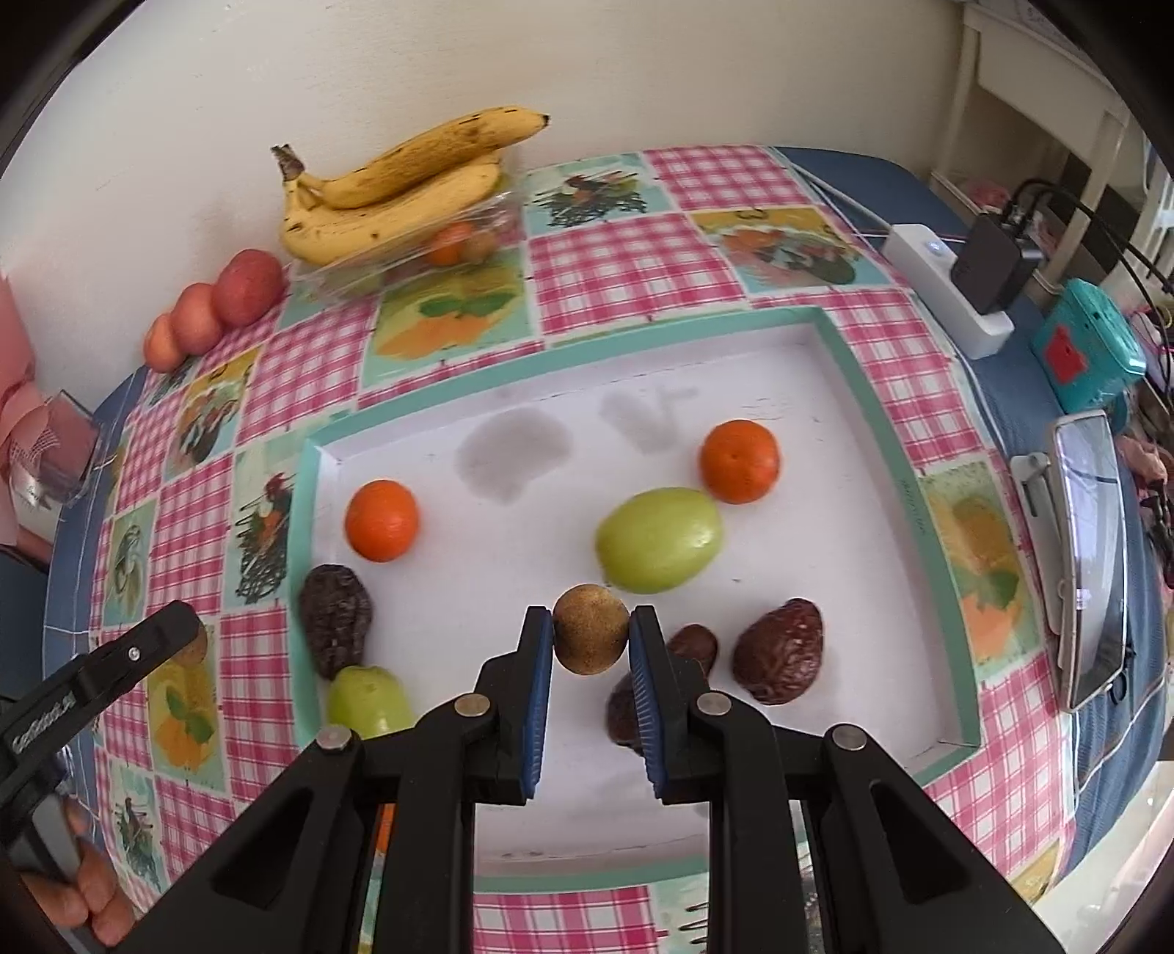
Q: Is it wrong to say the green fruit at pixel <662, 534> isn't to the right of the power strip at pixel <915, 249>?
A: no
Q: Moving the power strip the greatest distance sideways to touch a side border, which border, right or left, would it touch?
A: left
